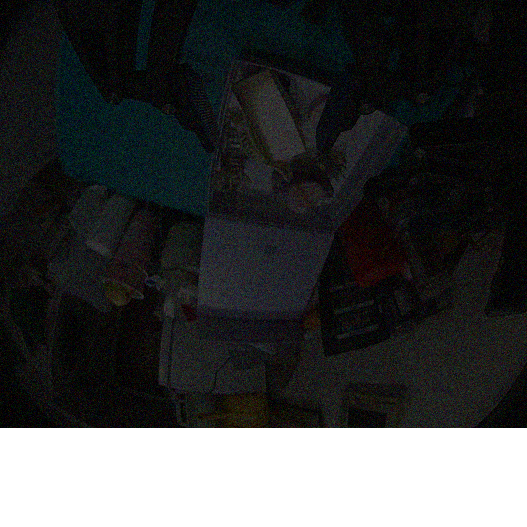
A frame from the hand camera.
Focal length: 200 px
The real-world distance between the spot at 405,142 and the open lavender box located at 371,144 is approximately 80 mm.
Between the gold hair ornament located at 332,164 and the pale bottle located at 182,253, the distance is 300 mm.
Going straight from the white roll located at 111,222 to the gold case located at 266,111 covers 335 mm.
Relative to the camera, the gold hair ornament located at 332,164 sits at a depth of 289 mm.
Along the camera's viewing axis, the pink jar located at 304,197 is 271 mm out.
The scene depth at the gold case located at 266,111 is 195 mm.
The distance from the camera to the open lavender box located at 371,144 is 272 mm.
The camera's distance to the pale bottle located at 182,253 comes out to 343 mm.
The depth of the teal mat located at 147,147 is 269 mm.
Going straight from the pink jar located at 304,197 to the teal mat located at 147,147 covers 250 mm.
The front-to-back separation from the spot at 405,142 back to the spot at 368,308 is 52 mm.
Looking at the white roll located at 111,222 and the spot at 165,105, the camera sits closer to the spot at 165,105.
